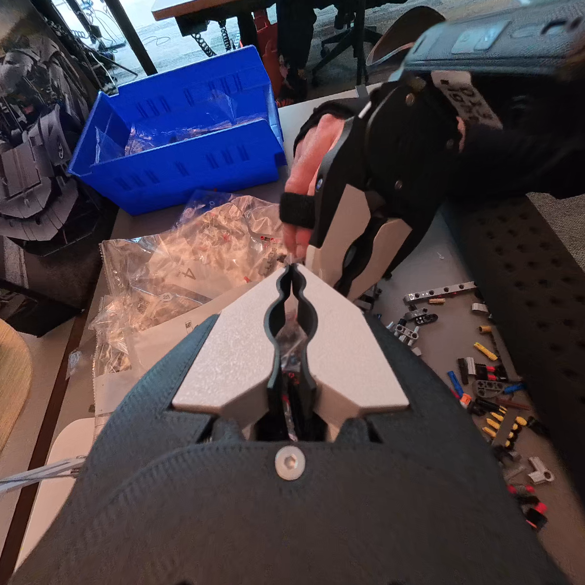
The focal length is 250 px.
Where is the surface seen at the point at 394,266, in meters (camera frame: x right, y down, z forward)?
(0.073, -0.019, 0.177)

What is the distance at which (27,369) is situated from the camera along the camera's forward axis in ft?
0.477

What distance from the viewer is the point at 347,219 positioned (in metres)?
0.149

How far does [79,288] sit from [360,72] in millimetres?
1752

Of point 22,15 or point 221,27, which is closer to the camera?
point 22,15

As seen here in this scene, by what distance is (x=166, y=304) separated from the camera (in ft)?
0.980

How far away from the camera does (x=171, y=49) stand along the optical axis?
2.408 meters

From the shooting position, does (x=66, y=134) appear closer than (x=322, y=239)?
No

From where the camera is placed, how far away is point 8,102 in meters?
0.294

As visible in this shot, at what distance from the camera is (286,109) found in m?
0.486

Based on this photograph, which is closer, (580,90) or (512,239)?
(580,90)

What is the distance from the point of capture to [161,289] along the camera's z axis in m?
0.312

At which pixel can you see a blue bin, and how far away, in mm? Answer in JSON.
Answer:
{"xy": [189, 158], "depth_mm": 339}

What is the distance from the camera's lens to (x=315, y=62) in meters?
1.840

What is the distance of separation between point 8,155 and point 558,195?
65.0 centimetres

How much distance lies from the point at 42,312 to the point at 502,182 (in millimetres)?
593

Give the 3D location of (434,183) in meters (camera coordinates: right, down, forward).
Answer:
(0.091, -0.070, 0.158)

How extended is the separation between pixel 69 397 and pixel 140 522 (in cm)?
36.9

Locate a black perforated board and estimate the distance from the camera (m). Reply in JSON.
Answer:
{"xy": [522, 285], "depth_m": 0.246}
